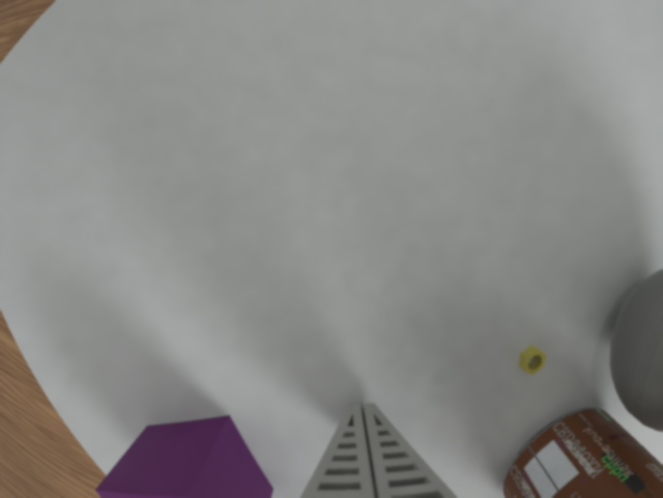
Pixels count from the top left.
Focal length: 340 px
[request] As seen in the photo, which lies farther from the camera: point column 67, row 260 or the block at column 188, row 464? Return JSON.
[reply] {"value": "point column 67, row 260"}
[request] Can you tell how far the nut at column 535, row 363 is from the camera (inches)? Return JSON.
[reply] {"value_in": 4.3}
[request] In this picture, how far from the camera is point column 20, row 187 (inches)? Return JSON.
[reply] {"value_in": 4.3}
